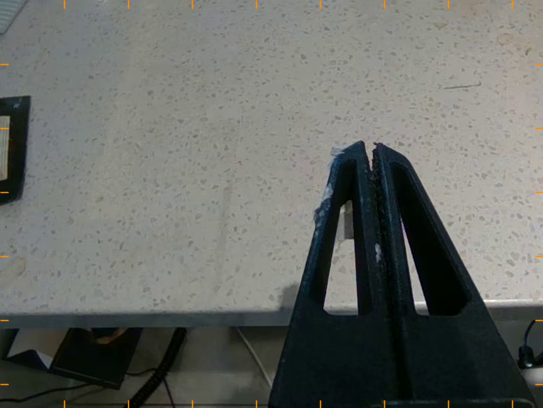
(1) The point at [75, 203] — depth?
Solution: The camera is 339 millimeters from the point at [75, 203].
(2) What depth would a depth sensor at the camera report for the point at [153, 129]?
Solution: I'd estimate 353 millimeters.
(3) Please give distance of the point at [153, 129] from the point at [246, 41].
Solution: ~98 millimeters
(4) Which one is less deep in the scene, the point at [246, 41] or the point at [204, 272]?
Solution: The point at [204, 272] is nearer.
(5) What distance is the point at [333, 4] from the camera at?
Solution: The camera is 377 millimeters from the point at [333, 4].
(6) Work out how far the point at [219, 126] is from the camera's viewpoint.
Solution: Approximately 344 millimeters.
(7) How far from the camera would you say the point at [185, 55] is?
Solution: Its depth is about 378 millimeters.
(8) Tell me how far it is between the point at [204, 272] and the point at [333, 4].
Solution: It's about 228 millimeters.
